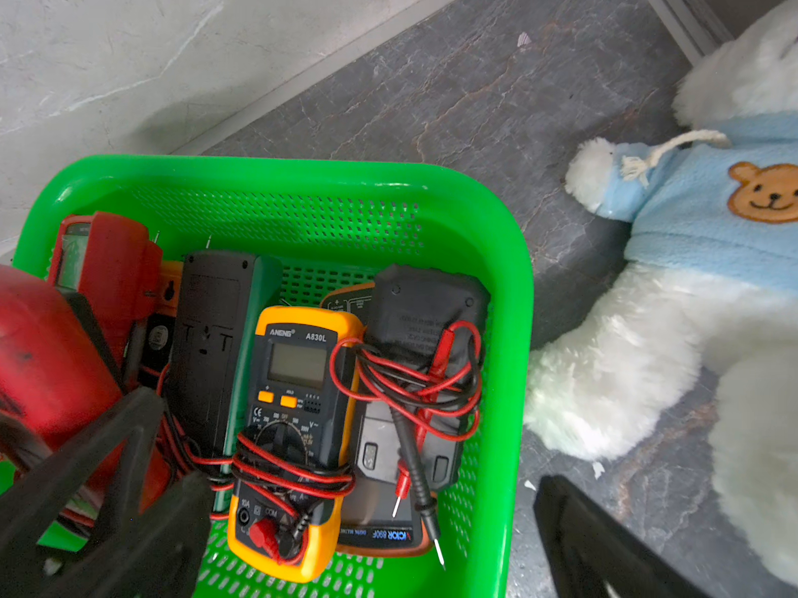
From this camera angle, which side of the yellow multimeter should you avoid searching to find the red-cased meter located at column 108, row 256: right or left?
right

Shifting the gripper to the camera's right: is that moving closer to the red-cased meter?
no

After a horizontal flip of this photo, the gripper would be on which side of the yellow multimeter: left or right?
left

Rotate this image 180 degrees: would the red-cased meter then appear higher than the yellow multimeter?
no

